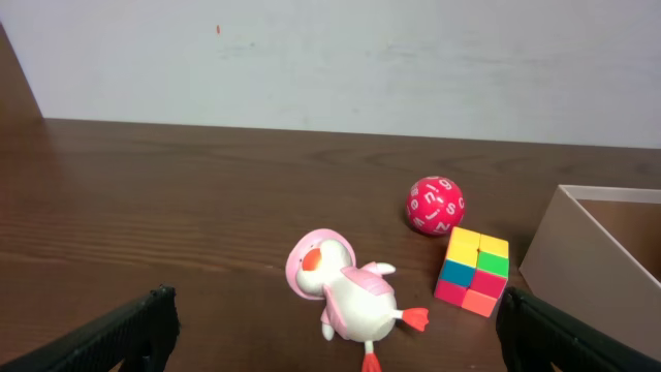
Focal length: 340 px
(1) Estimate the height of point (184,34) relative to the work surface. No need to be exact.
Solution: 16 cm
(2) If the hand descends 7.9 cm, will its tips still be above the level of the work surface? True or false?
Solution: True
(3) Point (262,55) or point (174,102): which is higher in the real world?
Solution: Point (262,55)
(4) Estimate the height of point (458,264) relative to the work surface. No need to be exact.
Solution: 5 cm
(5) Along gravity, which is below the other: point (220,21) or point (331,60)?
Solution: Point (331,60)
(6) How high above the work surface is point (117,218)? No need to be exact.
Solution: 0 cm
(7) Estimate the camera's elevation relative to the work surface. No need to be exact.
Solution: 24 cm
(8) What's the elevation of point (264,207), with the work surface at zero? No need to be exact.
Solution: 0 cm
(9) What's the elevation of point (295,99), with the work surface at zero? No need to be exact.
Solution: 6 cm
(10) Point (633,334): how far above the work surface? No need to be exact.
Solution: 6 cm
